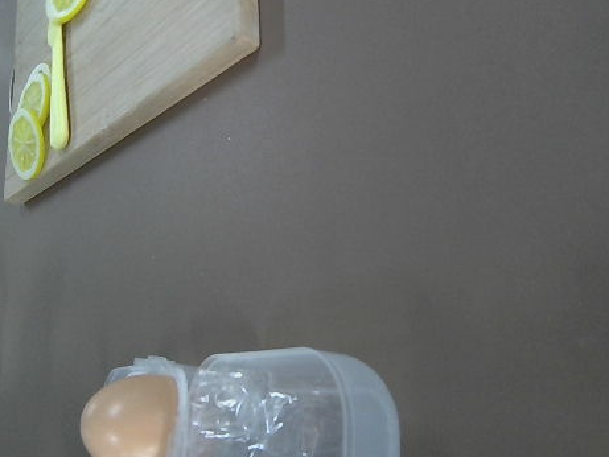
[request] I'm trying to figure out if the spot at pixel (365, 194) or the spot at pixel (353, 363) is closer to the camera. Which? Return JSON.
[reply] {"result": "spot at pixel (353, 363)"}
[request] What's the camera depth reading for the spot at pixel (558, 303)? Use m. Roughly is fine. Return JSON.
[reply] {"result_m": 0.20}
[request] Depth reading at the spot at pixel (87, 350)? Use m. Roughly is fine. Return JSON.
[reply] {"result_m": 0.42}
[request] Length of the straight line joining the spot at pixel (365, 194) and the lid at pixel (280, 444)? Use m. Roughly is fine. Return JSON.
[reply] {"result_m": 0.11}
[request] How much distance separates the camera from the lid at pixel (280, 444)? Use m. Roughly is fine. Return JSON.
[reply] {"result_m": 0.21}
[request] How far would I have to move to get from the spot at pixel (564, 341) to the spot at pixel (353, 363) in a straight line? Use m. Roughly is fine. Return JSON.
[reply] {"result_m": 0.07}
[request] Checking: how far is the spot at pixel (441, 333) from my camera right now? Use m. Roughly is fine. Return JSON.
[reply] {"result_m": 0.22}
[request] Estimate how far from the lens the spot at pixel (564, 341) is. Use m. Roughly is fine. Return JSON.
[reply] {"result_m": 0.19}
